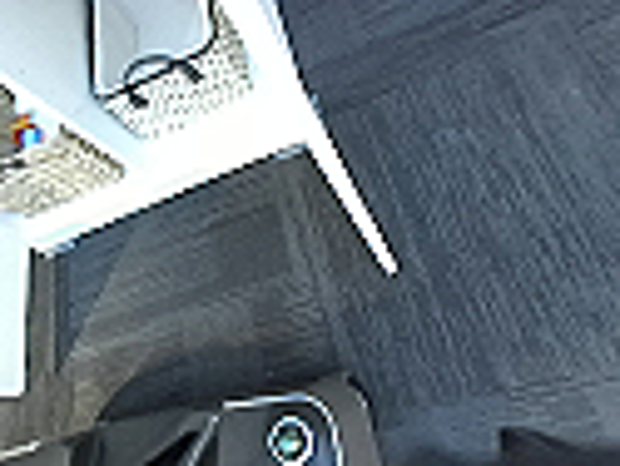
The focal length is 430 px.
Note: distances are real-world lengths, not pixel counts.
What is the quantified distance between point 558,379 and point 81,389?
982 millimetres

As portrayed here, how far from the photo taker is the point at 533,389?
0.735 meters

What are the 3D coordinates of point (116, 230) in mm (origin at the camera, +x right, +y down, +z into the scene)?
(-505, -7, 1103)

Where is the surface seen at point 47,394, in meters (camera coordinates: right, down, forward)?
(-0.633, 0.389, 1.001)

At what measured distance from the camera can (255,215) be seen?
997mm

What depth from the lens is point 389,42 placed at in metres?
1.050

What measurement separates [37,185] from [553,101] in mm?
1113

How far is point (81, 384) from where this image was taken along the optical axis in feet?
3.227

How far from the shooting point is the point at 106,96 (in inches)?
33.27

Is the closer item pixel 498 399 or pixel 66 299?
pixel 498 399

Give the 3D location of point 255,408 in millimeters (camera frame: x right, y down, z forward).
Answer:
(-74, 237, 576)

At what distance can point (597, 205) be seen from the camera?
31.65 inches

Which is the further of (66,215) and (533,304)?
(66,215)

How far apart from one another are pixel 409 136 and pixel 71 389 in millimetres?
969

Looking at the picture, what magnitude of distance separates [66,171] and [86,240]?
0.818ft

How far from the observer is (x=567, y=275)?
2.561ft

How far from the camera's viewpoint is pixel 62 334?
104.7cm

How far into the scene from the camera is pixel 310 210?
96.3 cm

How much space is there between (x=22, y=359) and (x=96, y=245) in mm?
318

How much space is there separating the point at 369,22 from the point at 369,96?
0.720 ft

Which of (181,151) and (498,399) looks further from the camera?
(181,151)
